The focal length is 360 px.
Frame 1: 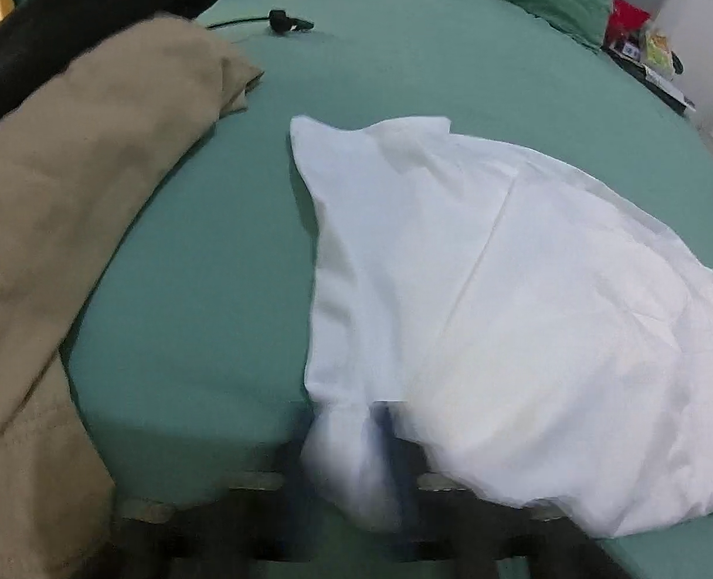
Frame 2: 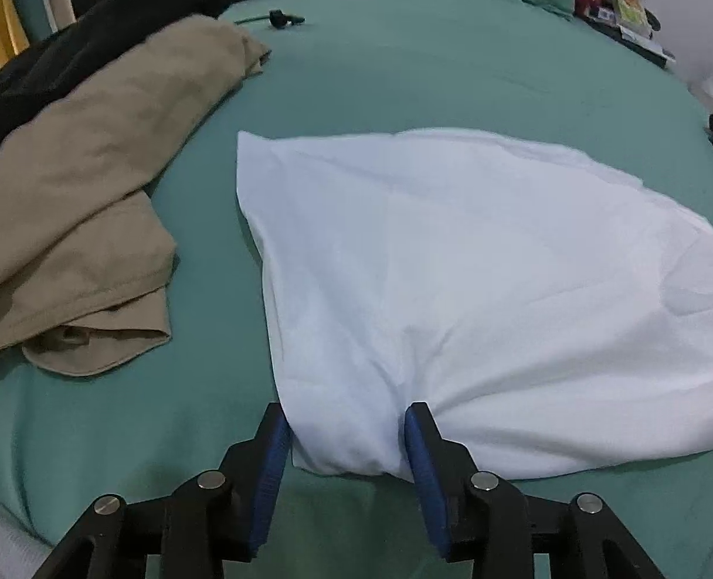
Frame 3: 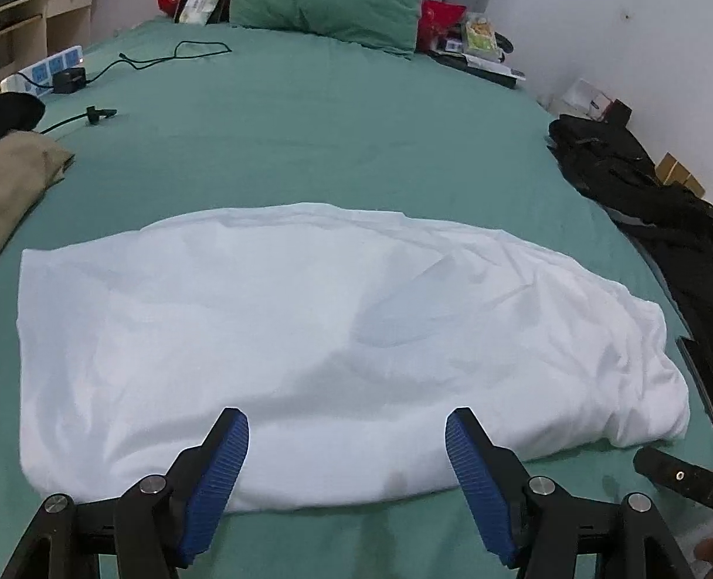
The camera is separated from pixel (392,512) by 15.2 cm.
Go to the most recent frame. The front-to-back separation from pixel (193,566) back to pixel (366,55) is 74.5 cm.
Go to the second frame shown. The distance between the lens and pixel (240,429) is 11.8 cm.
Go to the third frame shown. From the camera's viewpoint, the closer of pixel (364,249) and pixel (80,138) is pixel (364,249).
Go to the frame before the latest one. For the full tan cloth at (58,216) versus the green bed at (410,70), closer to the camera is the full tan cloth.
